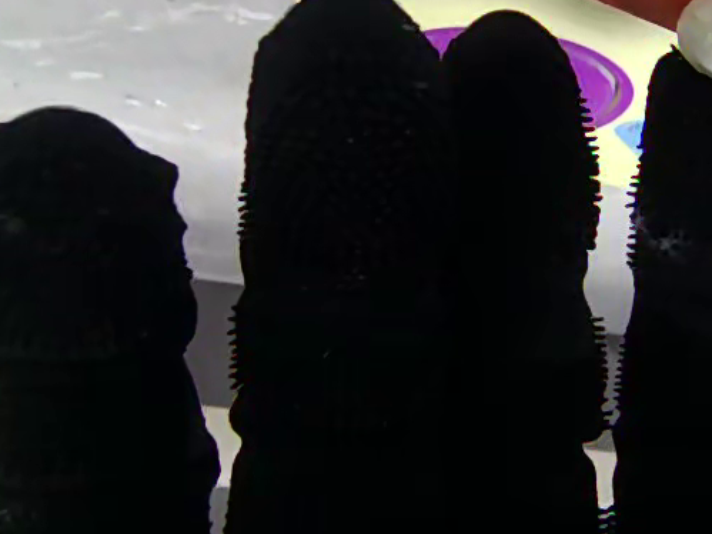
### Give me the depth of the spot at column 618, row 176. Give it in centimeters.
18.9 centimeters.

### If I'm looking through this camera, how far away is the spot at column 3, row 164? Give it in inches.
3.4 inches.

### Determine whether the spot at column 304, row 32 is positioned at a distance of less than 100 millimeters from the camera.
Yes.

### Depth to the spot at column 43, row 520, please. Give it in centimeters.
10.7 centimeters.

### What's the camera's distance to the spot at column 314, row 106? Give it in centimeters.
8.1 centimeters.

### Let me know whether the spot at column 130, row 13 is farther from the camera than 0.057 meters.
Yes.

